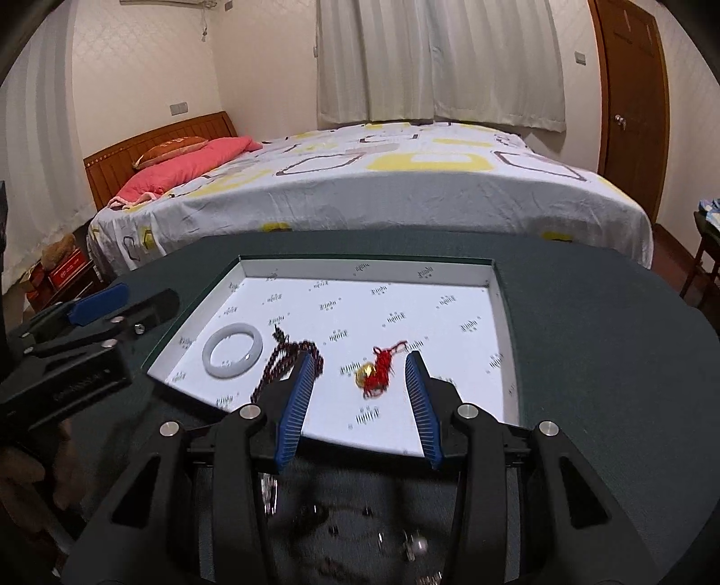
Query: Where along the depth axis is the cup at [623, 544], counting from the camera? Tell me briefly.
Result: I can't find the cup in this picture.
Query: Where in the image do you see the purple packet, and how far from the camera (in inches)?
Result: I don't see any purple packet in this image.
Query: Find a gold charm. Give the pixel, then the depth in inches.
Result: [375, 374], 8.4 inches
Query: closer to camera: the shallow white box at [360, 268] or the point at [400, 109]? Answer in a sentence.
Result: Measured from the camera, the closer of the shallow white box at [360, 268] and the point at [400, 109] is the shallow white box at [360, 268].
